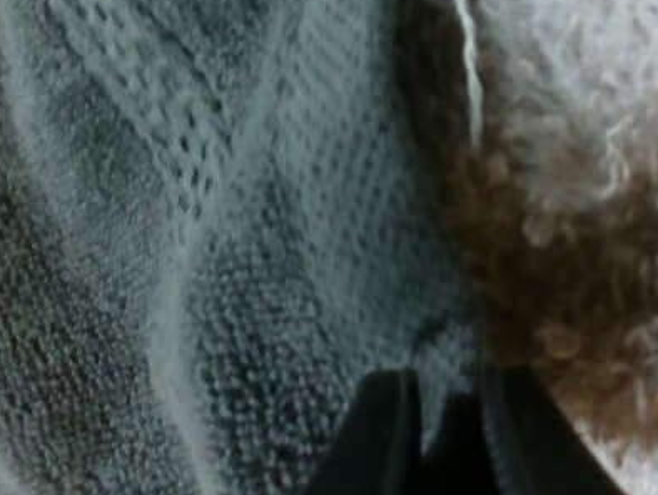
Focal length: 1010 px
Is pixel 436,149 farther from the camera than pixel 126,234, or is it the other way around?
Pixel 126,234.
In this picture, how far from the camera is pixel 202,278 (m)?
0.143 metres.
Which lies at the greater depth: pixel 60,256 or pixel 598,427?
Pixel 60,256.
